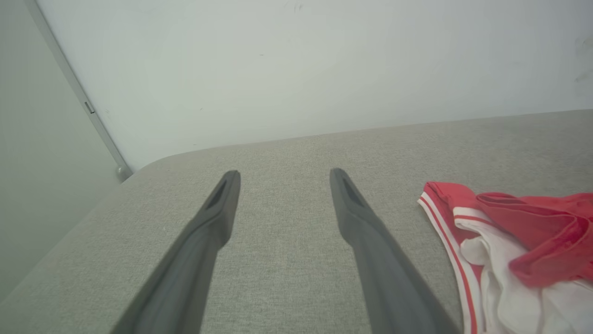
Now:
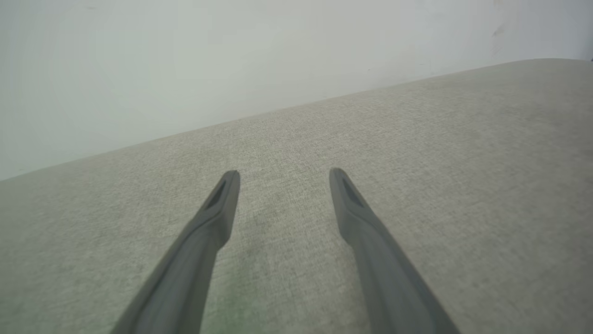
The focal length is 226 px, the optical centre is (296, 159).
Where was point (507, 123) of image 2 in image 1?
[520, 156]
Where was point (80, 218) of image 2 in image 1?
[280, 169]
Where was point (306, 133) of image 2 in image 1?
[390, 146]
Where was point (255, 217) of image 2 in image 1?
[364, 179]
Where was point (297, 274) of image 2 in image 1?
[383, 199]
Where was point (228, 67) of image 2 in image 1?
[336, 95]
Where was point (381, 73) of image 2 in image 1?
[455, 105]
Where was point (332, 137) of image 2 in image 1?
[406, 150]
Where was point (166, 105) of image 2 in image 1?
[291, 116]
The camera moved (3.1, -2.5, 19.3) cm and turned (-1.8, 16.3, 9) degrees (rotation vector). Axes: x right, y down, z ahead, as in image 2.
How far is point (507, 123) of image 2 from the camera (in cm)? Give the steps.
Match in image 1: (520, 156)
Lens distortion: too large to triangulate
Depth ≈ 19.2 cm
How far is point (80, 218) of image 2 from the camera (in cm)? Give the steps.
Match in image 1: (280, 169)
Lens distortion: too large to triangulate
Depth ≈ 15.8 cm
